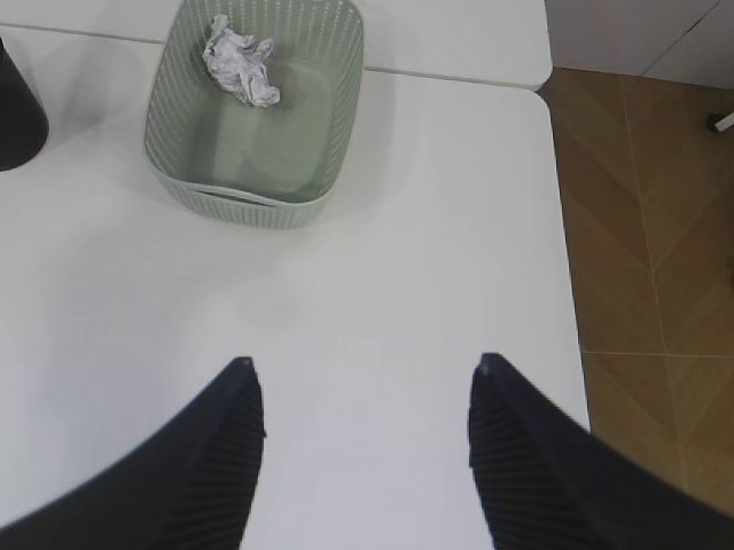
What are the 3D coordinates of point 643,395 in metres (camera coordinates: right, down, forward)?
(0.608, 0.318, 1.258)

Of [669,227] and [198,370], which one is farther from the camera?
[669,227]

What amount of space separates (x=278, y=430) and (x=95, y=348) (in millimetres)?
157

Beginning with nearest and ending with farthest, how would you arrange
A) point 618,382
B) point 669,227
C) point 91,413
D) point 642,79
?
point 91,413
point 618,382
point 669,227
point 642,79

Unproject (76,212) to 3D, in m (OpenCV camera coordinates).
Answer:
(-0.247, -0.034, 0.478)

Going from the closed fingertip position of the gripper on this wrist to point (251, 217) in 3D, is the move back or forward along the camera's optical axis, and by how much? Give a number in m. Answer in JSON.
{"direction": "forward", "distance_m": 0.341}

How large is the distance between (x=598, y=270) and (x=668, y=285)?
0.179m

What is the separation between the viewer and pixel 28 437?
0.417m

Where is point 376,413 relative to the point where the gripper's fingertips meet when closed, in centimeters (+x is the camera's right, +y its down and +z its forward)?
(0.7, 10.8, 34.8)

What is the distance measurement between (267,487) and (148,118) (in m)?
0.294

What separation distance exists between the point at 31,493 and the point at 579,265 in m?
1.191

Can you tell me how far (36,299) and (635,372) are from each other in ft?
3.978

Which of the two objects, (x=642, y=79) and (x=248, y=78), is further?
(x=642, y=79)

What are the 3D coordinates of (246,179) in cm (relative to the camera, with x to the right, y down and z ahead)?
(-11.3, -6.7, 51.5)

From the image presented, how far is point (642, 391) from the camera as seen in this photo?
126.0 cm

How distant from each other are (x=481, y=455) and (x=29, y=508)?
1.377 ft

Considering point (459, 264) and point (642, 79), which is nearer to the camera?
point (459, 264)

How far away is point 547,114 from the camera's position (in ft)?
1.965

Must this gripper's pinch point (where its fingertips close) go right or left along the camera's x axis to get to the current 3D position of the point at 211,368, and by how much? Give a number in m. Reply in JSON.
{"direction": "left", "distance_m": 0.127}

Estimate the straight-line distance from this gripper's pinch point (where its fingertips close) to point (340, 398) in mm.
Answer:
360

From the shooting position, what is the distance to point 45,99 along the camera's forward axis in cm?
50.6

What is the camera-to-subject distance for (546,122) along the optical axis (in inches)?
23.42

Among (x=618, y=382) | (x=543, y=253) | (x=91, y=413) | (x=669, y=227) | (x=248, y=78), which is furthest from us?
(x=669, y=227)

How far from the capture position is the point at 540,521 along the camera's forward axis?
7.9 centimetres

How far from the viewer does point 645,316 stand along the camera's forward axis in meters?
1.319

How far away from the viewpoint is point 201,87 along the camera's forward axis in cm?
51.6

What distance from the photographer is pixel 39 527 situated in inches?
2.47
